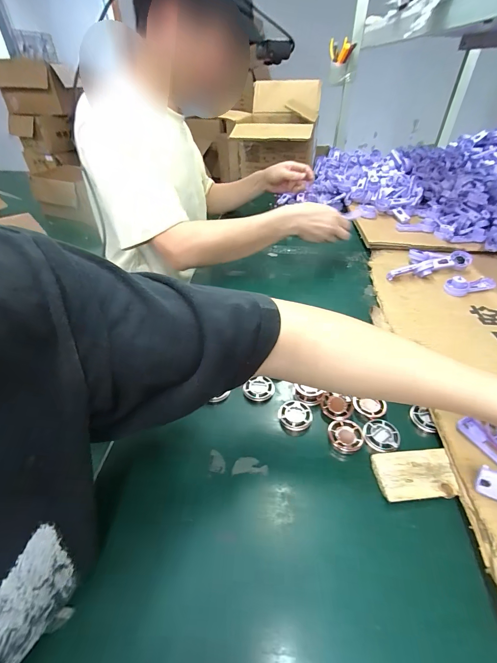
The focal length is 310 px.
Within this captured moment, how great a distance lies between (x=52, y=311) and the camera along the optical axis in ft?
0.56

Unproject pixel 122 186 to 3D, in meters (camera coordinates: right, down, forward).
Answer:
(-0.342, -0.398, 0.842)

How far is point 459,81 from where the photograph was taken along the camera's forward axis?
1222 millimetres

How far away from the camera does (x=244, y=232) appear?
0.58m

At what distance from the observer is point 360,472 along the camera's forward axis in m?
0.33

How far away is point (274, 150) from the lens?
115.1 cm

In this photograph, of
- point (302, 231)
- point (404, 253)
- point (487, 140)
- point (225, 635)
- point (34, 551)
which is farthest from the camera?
point (487, 140)

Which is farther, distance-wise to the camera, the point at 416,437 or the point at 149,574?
the point at 416,437

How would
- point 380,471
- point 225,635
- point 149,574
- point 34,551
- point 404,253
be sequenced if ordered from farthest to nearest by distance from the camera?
point 404,253, point 380,471, point 149,574, point 225,635, point 34,551

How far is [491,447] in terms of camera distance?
12.39 inches

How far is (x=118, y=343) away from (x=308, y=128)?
114.6 centimetres

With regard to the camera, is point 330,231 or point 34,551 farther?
point 330,231

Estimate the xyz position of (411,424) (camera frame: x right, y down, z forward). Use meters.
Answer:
(0.205, 0.116, 0.381)

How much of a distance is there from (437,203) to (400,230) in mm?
148

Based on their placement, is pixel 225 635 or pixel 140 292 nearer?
pixel 140 292

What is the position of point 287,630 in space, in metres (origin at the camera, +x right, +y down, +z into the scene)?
(0.031, 0.234, 0.244)

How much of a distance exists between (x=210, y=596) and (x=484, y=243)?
0.83 metres

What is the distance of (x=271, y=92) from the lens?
1.29 meters

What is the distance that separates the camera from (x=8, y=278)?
16.1 cm

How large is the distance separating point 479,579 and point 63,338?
370 mm

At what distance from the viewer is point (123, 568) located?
0.27m

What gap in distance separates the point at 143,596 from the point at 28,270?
0.881 feet

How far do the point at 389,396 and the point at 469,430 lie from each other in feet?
0.43
